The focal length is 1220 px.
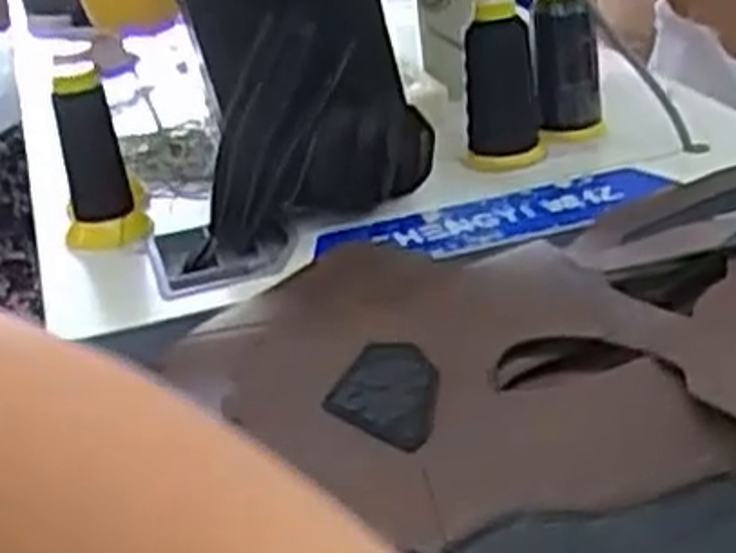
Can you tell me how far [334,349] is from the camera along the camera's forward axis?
61.0cm

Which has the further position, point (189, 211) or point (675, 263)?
point (189, 211)

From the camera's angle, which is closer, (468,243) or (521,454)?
(521,454)

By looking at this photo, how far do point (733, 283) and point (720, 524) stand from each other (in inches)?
5.19

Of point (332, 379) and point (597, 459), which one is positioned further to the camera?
point (332, 379)

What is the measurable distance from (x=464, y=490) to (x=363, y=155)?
31.7 cm

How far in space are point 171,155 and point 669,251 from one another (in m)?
0.43

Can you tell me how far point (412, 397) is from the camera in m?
0.57

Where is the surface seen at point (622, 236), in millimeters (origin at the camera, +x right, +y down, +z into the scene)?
(142, -22, 674)

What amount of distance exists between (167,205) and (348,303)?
0.26 m

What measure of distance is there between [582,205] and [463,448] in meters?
0.29

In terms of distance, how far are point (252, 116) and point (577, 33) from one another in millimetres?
238

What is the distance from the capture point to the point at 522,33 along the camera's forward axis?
83.7cm

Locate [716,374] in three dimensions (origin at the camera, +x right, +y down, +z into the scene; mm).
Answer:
(150, 42, 516)

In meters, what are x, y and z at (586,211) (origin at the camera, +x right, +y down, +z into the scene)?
(0.143, -0.043, 0.792)

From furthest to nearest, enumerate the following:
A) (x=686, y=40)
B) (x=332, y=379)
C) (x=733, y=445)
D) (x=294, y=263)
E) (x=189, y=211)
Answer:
(x=686, y=40), (x=189, y=211), (x=294, y=263), (x=332, y=379), (x=733, y=445)

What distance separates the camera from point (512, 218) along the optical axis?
78.2 cm

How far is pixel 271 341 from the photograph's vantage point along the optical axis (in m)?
0.64

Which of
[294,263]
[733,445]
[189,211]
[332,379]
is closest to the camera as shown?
[733,445]

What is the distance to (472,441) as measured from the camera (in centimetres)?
54.6

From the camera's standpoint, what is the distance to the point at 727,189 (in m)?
0.69

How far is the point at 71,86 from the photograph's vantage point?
31.45 inches

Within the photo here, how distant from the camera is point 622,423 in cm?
52.6
